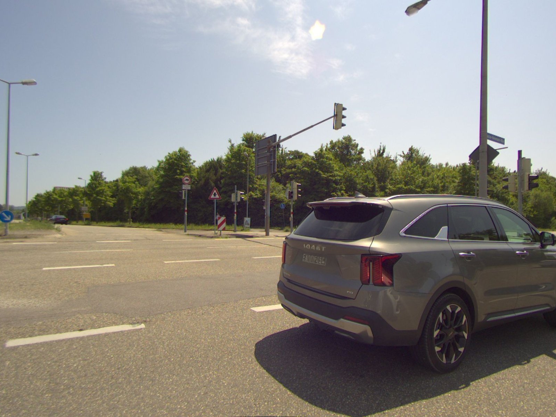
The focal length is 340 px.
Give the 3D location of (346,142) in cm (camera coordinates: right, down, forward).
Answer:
(955, -884, 4824)

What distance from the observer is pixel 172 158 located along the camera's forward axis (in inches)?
1823

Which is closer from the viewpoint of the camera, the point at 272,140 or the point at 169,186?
the point at 272,140

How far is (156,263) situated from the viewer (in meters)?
9.22

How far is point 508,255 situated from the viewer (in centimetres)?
401

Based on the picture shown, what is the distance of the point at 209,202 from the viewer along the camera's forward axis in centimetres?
4473

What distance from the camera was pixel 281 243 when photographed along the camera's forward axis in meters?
2.95

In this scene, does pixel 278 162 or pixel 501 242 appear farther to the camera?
pixel 278 162

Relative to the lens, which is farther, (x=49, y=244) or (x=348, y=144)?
(x=348, y=144)

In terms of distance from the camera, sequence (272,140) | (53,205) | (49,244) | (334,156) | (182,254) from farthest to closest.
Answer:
(53,205)
(334,156)
(272,140)
(49,244)
(182,254)

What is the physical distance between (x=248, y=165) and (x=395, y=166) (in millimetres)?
20787

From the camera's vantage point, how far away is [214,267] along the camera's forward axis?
8.87m

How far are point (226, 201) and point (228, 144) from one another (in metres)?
8.43

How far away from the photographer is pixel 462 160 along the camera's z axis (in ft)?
151

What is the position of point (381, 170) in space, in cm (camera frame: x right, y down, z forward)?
(1303, -458, 4322)

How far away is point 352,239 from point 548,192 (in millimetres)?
66653

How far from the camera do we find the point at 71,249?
11.6 metres

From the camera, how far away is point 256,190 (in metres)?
40.3

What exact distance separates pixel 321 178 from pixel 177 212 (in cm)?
2064

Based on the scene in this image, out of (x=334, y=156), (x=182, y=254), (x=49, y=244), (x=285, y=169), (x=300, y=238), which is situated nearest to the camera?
(x=300, y=238)

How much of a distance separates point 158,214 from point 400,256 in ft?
170

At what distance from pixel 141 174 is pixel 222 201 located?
26.8 metres

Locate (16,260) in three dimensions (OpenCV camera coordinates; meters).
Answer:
(-7.02, 1.34, 9.05)
